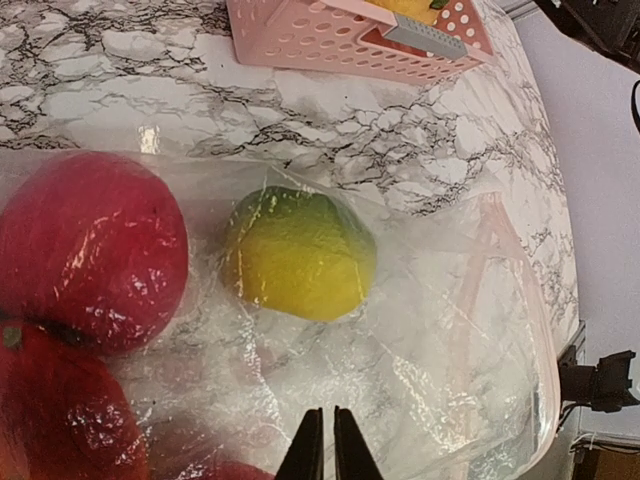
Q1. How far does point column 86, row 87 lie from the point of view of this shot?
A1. Approximately 13.6 cm.

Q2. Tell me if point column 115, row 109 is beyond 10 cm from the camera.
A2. Yes.

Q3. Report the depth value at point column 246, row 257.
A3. Approximately 12.9 cm.

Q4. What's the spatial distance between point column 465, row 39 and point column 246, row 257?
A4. Approximately 27.3 cm.

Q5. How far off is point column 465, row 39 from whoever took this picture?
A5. Approximately 24.7 cm.

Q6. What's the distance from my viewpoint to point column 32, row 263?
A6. Approximately 6.8 cm.

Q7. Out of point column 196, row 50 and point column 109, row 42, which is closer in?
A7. Point column 109, row 42.

